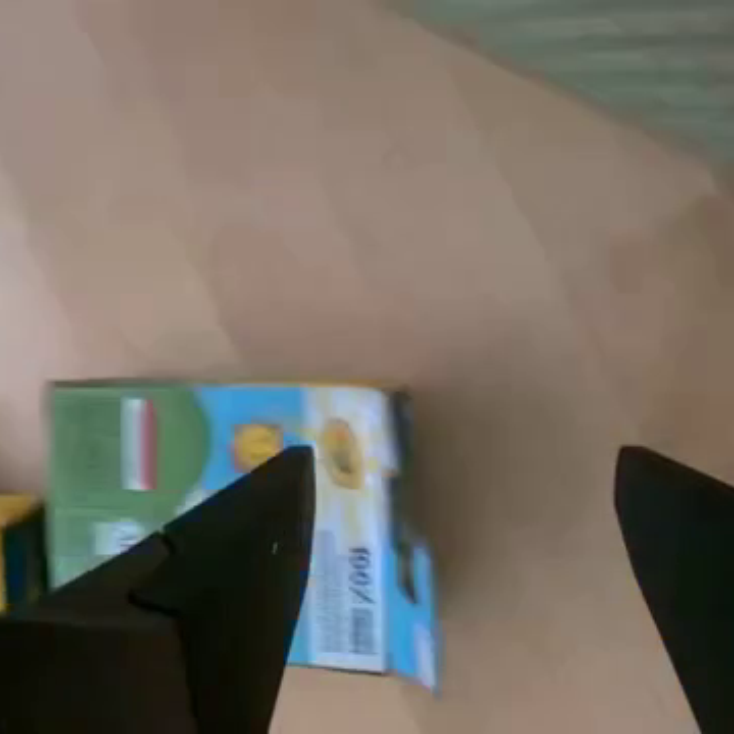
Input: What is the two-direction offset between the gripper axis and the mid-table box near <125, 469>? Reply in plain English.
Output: It's 3.4 in to the left and 1.3 in down.
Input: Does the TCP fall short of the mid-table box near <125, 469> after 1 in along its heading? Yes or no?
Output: Yes
